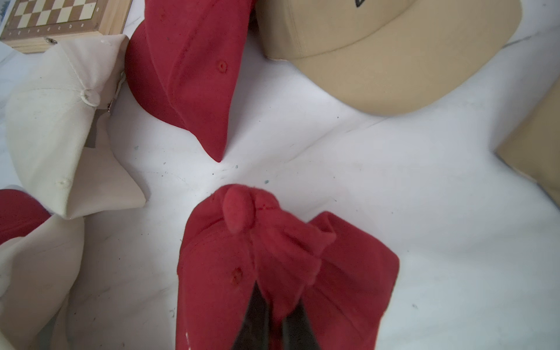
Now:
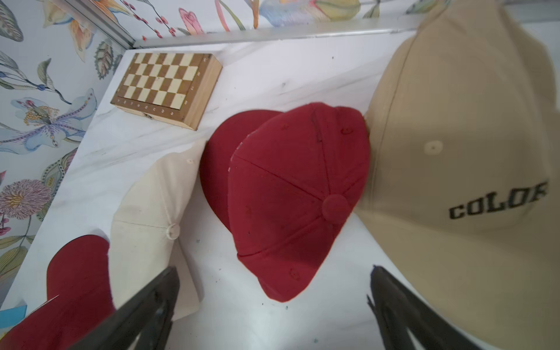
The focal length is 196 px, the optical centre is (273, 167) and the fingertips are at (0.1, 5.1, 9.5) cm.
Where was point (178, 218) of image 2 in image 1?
[96, 87]
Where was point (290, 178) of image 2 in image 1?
out of view
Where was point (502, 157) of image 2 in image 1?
out of view
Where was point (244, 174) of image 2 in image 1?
out of view
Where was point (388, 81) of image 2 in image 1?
out of view
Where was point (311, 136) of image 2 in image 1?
out of view
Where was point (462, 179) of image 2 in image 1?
out of view
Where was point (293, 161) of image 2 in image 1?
out of view
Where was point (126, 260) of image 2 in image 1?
[30, 132]
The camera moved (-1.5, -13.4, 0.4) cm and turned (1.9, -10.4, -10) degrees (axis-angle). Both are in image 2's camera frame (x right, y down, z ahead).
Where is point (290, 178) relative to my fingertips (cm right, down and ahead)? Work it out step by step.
Same point in image 1: out of view, so can't triangulate
Depth ~ 12.9 cm
Right of the camera = (x - centre x) * depth / focal length = (290 - 273) * 12.9 / 196 = 1.1 cm
Down from the camera = (y - centre y) * depth / focal length = (178 - 167) * 12.9 / 196 = 0.7 cm
Offset = (right, down, depth) - fingertips = (1.1, 0.7, 12.9) - (0.1, 5.1, 9.5) = (1.0, -4.4, 3.4) cm
Would closing now pinch that exact spot? no
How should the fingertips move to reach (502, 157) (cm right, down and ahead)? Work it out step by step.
Same point in image 1: out of view, so can't triangulate
Depth ~ 10.2 cm
Right of the camera = (x - centre x) * depth / focal length = (502 - 273) * 10.2 / 196 = 11.9 cm
Down from the camera = (y - centre y) * depth / focal length = (157 - 167) * 10.2 / 196 = -0.5 cm
Offset = (right, down, depth) - fingertips = (11.9, -0.5, 10.2) - (0.1, 5.1, 9.5) = (11.8, -5.6, 0.7) cm
Would closing now pinch that exact spot? no
